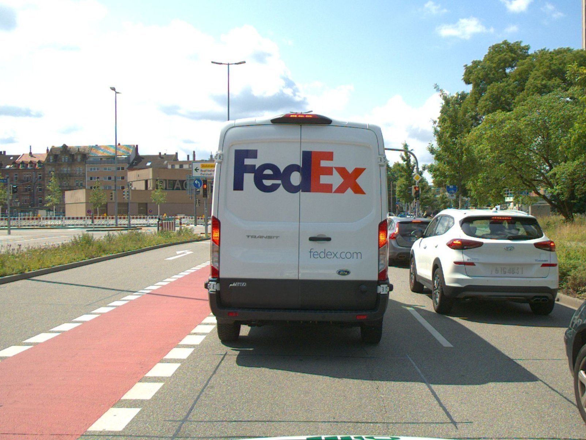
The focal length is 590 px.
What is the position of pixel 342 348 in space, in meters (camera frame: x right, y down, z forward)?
(0.54, 1.32, 6.37)

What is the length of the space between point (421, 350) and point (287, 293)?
1.75m

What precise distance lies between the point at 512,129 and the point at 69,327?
29846mm

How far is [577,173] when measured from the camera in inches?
1187

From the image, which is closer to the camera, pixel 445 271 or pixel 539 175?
pixel 445 271

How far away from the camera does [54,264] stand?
15345 millimetres

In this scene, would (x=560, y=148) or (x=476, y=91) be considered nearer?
(x=560, y=148)

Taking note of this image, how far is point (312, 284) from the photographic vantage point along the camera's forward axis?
20.2 feet

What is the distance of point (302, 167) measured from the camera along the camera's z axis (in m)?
6.28

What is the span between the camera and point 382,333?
269 inches

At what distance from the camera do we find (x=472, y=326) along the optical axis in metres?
8.25

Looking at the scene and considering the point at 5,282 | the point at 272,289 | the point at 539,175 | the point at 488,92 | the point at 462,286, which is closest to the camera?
the point at 272,289

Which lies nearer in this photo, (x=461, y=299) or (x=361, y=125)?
(x=361, y=125)

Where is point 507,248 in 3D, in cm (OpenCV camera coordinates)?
(321, 41, 872)

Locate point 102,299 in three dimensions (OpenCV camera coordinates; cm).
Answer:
(-340, 135, 1076)

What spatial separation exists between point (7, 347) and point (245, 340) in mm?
2735

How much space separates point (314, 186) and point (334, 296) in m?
1.11

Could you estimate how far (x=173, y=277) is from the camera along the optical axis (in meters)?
14.3

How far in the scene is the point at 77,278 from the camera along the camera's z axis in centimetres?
1384

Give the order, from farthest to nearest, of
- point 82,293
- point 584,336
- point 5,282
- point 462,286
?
point 5,282 > point 82,293 > point 462,286 > point 584,336

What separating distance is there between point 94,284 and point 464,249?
7839 mm

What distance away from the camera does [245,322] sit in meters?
6.64

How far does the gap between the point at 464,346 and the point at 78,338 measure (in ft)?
15.4
